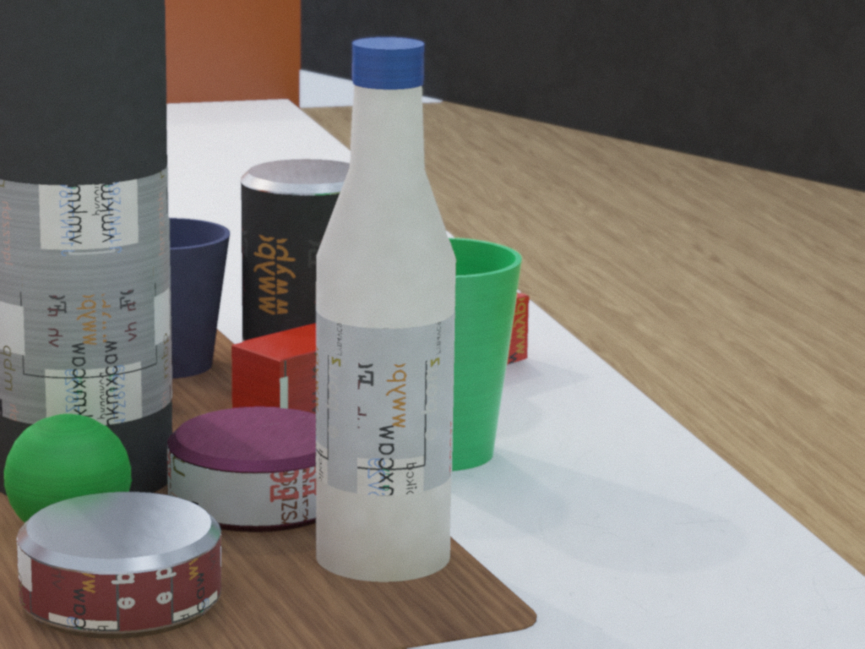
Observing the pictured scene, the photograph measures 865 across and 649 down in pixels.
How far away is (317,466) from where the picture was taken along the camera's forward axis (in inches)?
39.89

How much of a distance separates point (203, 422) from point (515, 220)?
3.624m

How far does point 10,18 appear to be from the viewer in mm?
1024

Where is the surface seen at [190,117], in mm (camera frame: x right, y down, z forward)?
(-209, -179, 1992)

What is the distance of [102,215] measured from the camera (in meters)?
1.049

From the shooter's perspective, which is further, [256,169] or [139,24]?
[256,169]

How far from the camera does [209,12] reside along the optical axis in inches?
80.07

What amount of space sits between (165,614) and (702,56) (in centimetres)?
444.6

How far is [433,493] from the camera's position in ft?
3.289

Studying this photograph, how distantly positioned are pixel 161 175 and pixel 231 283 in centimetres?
40.4

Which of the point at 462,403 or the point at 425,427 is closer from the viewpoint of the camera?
the point at 425,427

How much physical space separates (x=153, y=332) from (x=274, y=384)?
0.121 meters

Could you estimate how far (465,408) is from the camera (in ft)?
3.713

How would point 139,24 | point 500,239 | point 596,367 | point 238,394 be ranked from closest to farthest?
point 139,24, point 238,394, point 596,367, point 500,239

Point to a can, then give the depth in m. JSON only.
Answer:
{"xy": [247, 467], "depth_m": 1.045}

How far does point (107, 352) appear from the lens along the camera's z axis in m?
1.067

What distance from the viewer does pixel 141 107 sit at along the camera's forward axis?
3.440 ft

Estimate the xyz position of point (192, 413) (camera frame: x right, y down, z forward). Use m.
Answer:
(-0.127, 0.047, 1.219)
